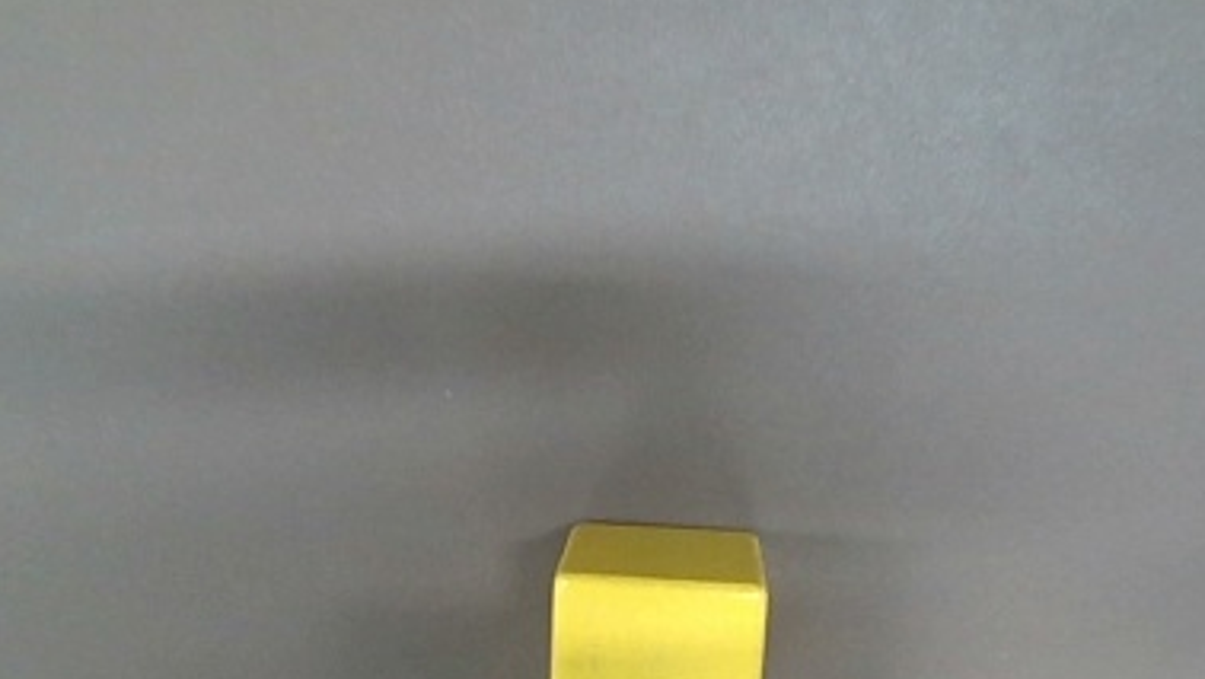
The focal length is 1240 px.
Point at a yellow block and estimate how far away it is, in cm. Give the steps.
Position in the image: (655, 604)
Opposite edges: (554, 646), (764, 657)
Span in the image = √((764 - 554)² + (657 - 646)²) = 210 px
True span ≈ 5.0 cm
Depth = focal length · true span / span in the image = 1240 · 5.0 / 210 = 29.5 cm
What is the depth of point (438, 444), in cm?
32.8
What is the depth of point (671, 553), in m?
0.314
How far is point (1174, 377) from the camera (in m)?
0.323
